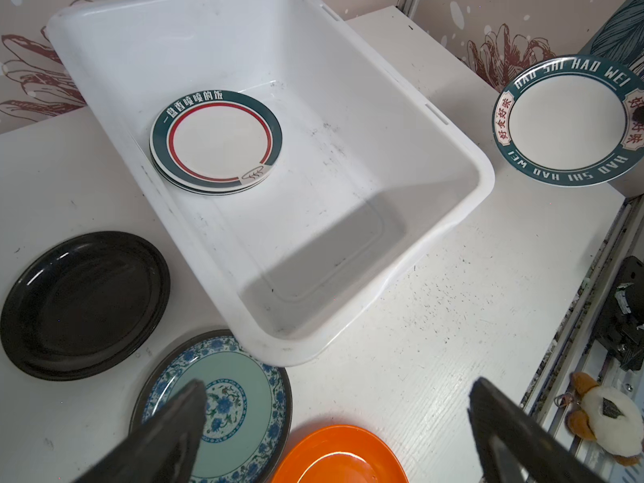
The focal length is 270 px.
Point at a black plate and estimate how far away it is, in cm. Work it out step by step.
Position in the image: (85, 304)
Edges: (49, 250), (120, 361)
Size in pixels = √((120 - 49)² + (361 - 250)²) = 132 px
Real size ≈ 14.6 cm
Distance from the camera = focal length × real size / size in pixels = 270 × 14.6 / 132 = 29.9 cm
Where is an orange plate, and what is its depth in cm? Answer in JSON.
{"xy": [343, 453], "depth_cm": 28.6}
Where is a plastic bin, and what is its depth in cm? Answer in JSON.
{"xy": [297, 248], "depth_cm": 37.7}
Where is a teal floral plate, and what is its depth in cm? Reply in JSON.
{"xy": [246, 386], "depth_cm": 29.7}
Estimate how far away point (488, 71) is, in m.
0.702
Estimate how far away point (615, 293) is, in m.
0.443
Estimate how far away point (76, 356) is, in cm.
27.2
